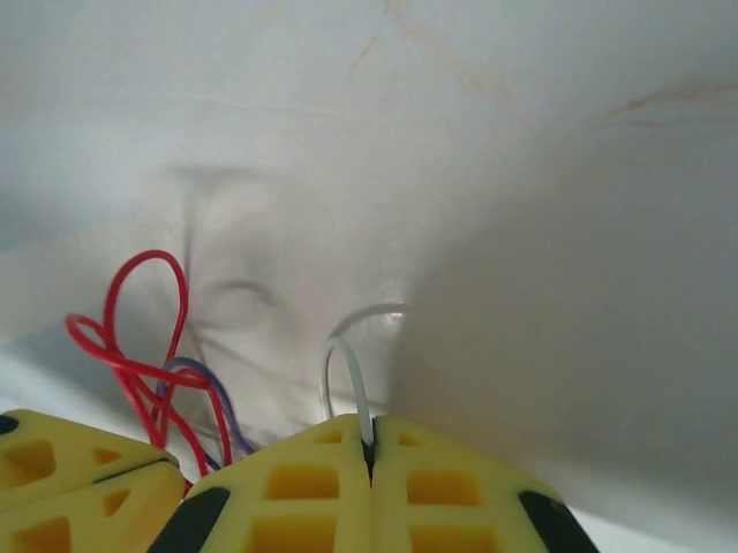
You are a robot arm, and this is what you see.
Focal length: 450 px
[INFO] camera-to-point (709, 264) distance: 2.4in.
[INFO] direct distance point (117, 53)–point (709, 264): 4.6in.
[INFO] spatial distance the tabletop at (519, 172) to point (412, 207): 0.7in.
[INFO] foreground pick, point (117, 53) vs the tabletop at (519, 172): The tabletop at (519, 172).
